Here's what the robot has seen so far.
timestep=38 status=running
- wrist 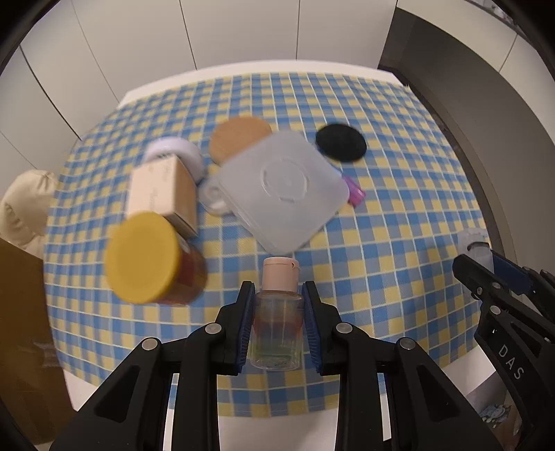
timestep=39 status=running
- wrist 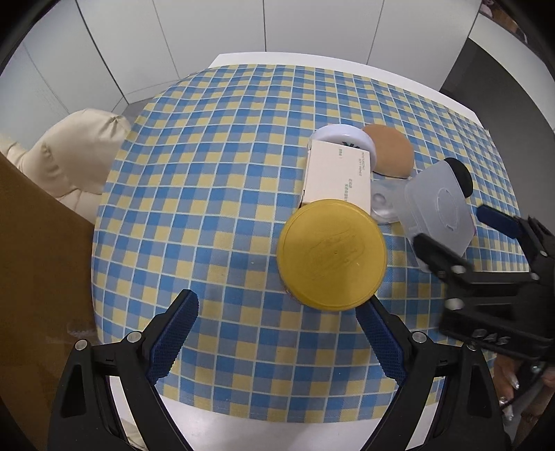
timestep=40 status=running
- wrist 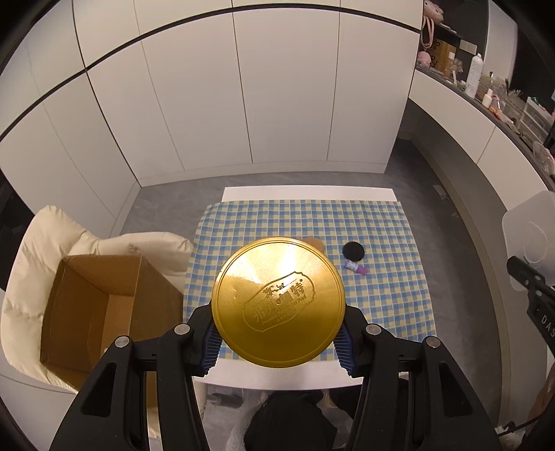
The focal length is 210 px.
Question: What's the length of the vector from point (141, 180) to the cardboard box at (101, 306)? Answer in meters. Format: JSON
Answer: {"value_m": 1.194}

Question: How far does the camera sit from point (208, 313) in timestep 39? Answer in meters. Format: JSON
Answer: {"value_m": 0.148}

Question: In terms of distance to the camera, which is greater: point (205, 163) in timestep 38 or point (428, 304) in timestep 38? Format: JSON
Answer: {"value": "point (205, 163) in timestep 38"}

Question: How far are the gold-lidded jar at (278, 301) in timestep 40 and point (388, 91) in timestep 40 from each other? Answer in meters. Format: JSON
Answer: {"value_m": 1.248}

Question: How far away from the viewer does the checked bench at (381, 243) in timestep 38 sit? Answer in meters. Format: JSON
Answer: {"value_m": 0.173}

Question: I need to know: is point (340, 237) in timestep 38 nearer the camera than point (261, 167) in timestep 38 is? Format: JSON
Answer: {"value": false}

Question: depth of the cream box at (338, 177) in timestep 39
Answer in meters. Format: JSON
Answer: {"value_m": 0.124}

